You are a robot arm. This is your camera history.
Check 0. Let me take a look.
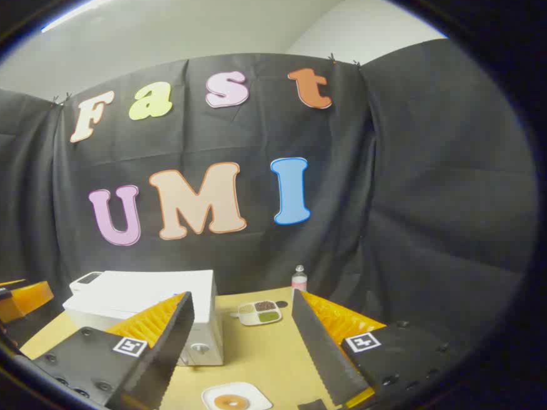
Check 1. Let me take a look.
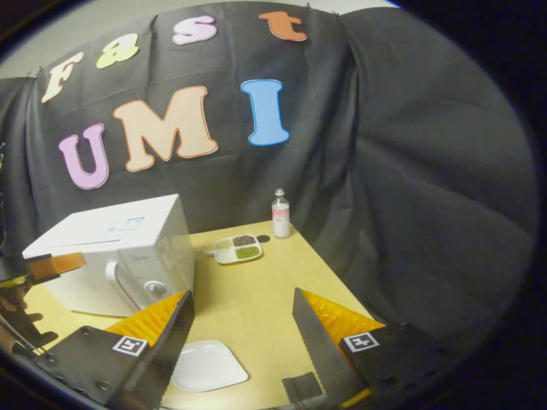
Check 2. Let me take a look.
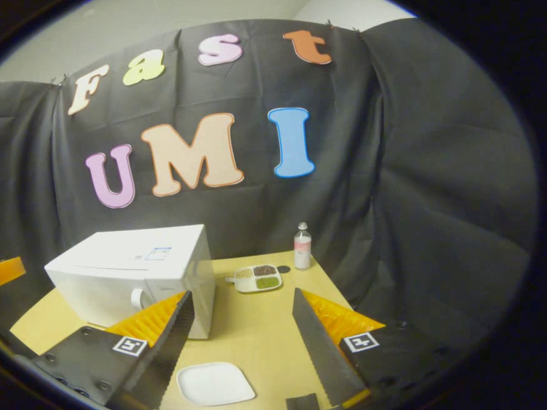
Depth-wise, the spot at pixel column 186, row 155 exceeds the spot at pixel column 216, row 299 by 13.3 cm.
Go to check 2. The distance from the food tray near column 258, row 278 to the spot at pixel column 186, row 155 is 57.5 cm.
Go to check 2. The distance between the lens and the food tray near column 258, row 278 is 64.8 cm.
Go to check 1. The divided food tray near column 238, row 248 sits 65.9 cm from the camera.
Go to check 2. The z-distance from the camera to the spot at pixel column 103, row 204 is 65.6 cm.
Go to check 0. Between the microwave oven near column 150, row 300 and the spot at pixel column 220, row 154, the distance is 64.5 cm.
